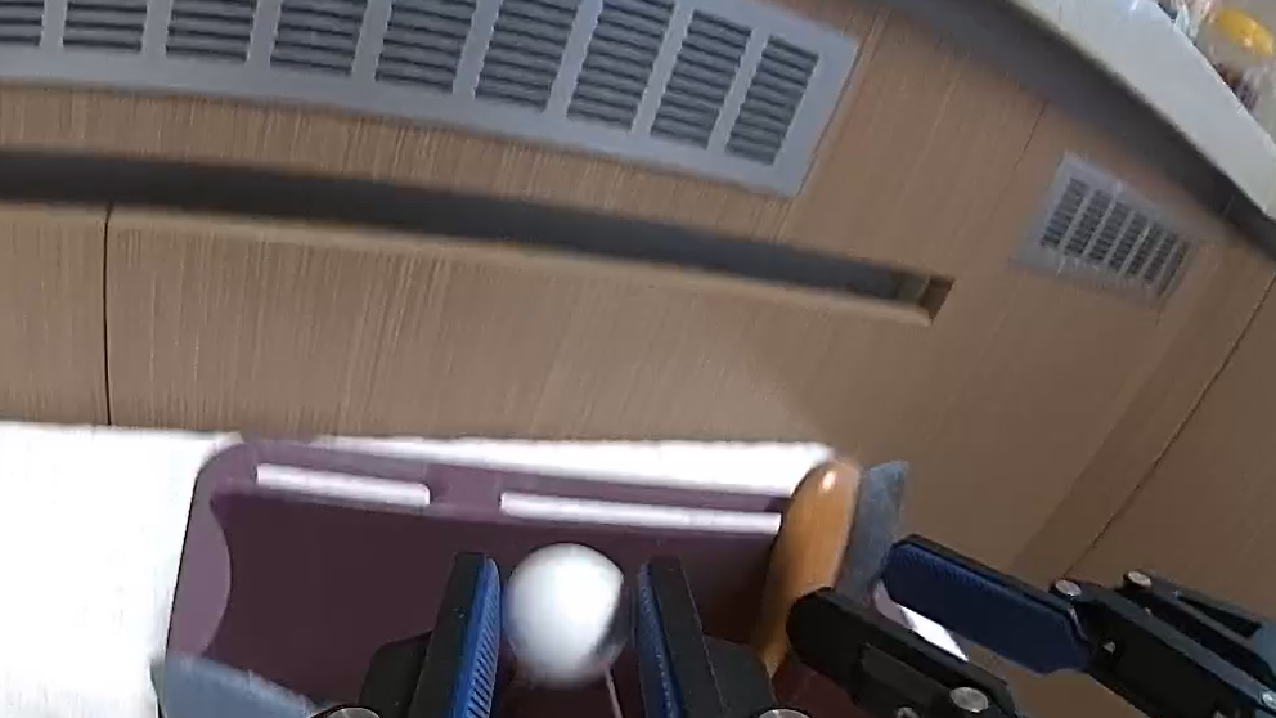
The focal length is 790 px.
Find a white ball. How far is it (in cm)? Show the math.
Location: (561, 601)
Endpoints: (562, 543), (562, 685)
Apparent span = 685 - 543 = 142 px
Real span ≈ 2.3 cm
Distance from the camera = focal length · real span / apparent span = 790 · 2.3 / 142 = 12.8 cm
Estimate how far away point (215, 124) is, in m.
0.251
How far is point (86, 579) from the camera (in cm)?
23.9
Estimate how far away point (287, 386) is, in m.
0.330
